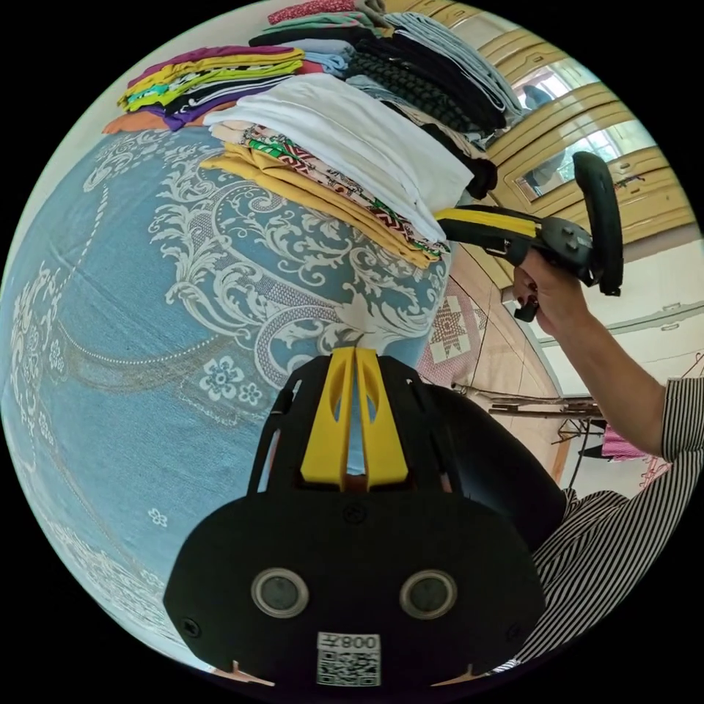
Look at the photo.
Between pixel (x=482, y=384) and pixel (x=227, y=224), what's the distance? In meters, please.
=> approx. 1.701 meters
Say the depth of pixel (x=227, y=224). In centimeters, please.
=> approx. 20.7 centimeters
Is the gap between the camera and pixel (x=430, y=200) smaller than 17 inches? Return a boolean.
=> true
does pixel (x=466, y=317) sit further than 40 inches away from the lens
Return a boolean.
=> true
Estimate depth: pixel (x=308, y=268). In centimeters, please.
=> approx. 23.9 centimeters
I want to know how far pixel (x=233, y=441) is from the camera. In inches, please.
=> approx. 7.7 inches
